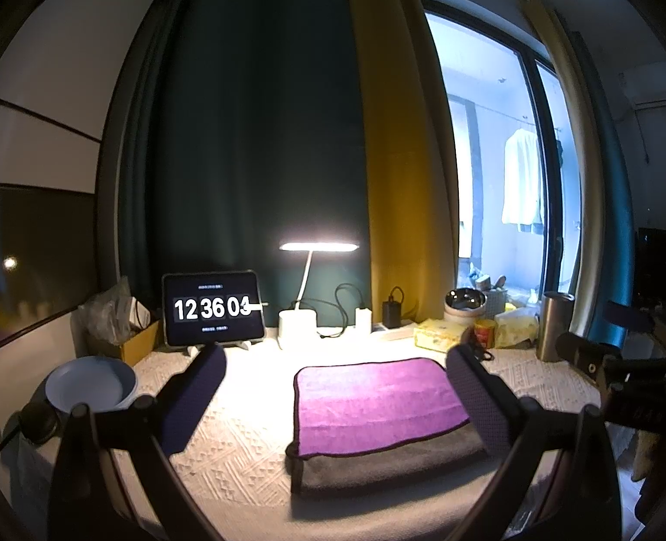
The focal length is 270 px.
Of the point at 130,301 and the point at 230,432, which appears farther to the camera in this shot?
the point at 130,301

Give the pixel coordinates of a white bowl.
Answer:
[91, 383]

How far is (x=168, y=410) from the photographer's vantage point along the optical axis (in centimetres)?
6.1

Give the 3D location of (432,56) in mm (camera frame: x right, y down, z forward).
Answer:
(290, -624, 546)

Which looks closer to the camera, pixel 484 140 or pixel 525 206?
pixel 525 206

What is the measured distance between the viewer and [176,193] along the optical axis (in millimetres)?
584

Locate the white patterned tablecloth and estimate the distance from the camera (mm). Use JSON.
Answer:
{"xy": [231, 447], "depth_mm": 275}

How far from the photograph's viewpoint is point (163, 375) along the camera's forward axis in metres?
0.416

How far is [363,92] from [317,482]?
0.820 metres

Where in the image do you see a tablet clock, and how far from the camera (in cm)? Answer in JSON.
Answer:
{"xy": [212, 307], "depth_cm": 58.9}

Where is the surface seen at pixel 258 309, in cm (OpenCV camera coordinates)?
(-18.6, 9.7, 64.3)

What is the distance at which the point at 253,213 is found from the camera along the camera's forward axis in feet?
2.137

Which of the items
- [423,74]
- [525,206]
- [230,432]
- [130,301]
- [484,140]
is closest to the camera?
[230,432]

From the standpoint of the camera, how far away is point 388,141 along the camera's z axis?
649mm

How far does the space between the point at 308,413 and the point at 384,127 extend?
2.272ft

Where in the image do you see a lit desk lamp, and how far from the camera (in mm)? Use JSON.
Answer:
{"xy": [301, 320], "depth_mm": 636}

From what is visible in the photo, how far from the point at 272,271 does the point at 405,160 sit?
46.2 cm

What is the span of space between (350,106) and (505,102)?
249.2cm

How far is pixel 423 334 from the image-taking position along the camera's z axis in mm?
593

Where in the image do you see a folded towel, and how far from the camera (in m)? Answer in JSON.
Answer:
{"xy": [379, 407], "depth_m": 0.378}

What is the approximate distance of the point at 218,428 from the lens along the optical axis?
0.308 metres

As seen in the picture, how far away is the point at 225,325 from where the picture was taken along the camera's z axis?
0.589m
